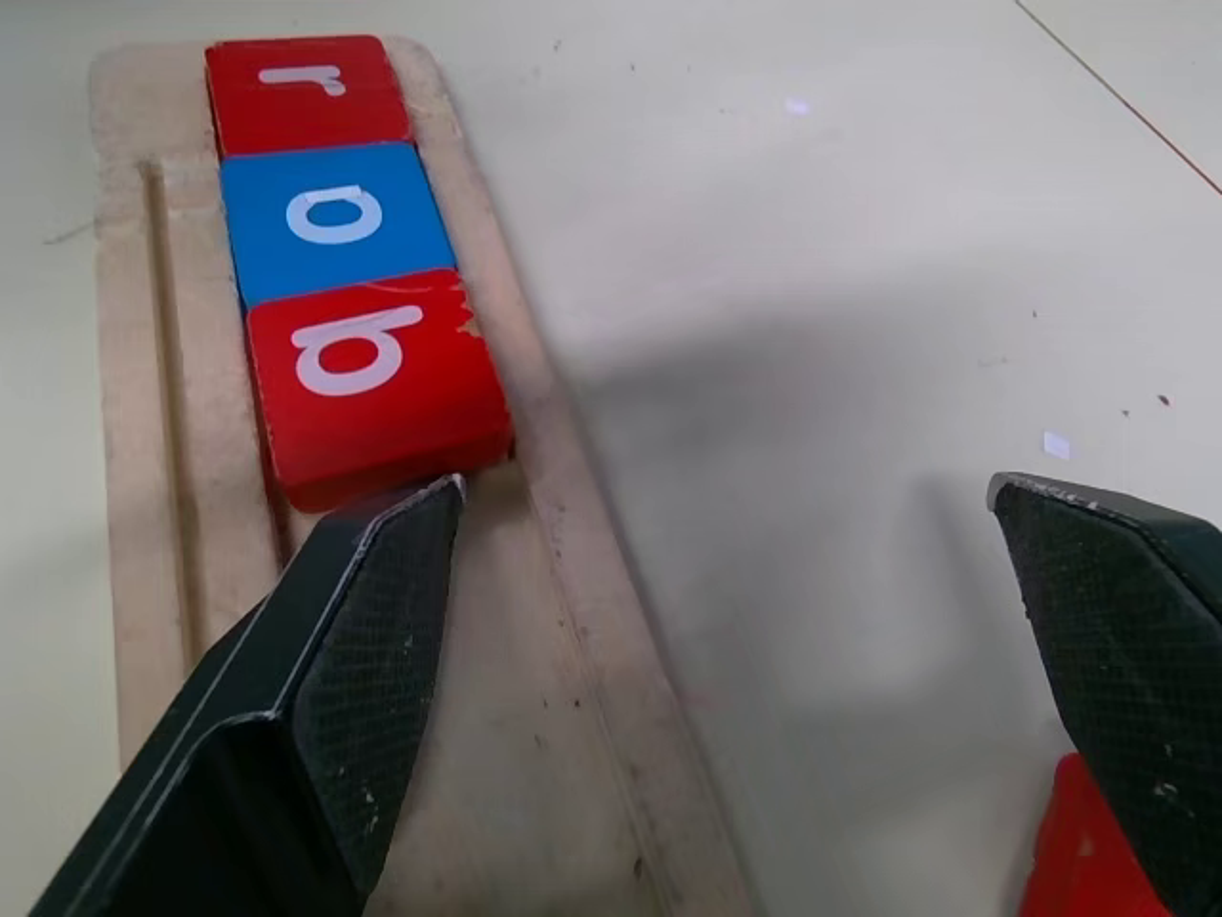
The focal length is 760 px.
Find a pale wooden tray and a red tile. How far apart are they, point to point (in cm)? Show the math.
Pale wooden tray: at (562, 797), depth ≈ 9.0 cm
Red tile: at (379, 390), depth ≈ 10.2 cm
Difference in the image plane ≈ 5.6 cm
Depth difference = 10.2 - 9.0 = 1.2 cm
Distance = sqrt(difference in the image plane^2 + depth difference^2) = sqrt(5.6^2 + 1.2^2) = 5.7 cm
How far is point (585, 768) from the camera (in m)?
0.092
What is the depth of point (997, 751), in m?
0.102
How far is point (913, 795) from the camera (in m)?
0.097
